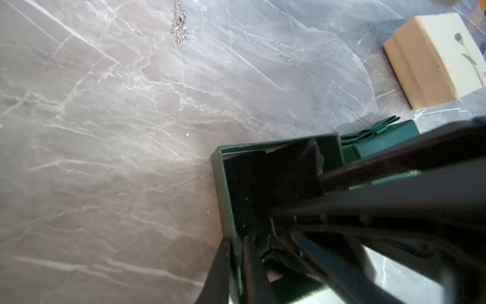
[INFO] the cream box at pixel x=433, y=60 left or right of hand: right
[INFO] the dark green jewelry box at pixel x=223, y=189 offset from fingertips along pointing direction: 1.9 cm
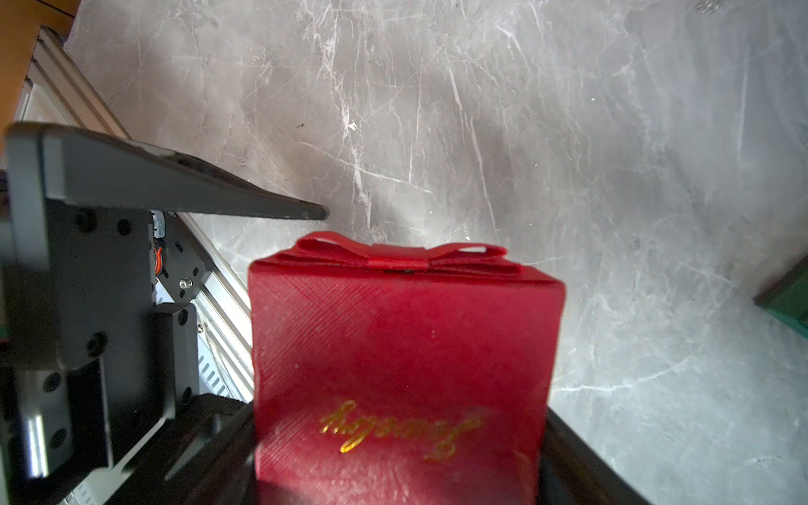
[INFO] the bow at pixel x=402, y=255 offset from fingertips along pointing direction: 0.5 cm
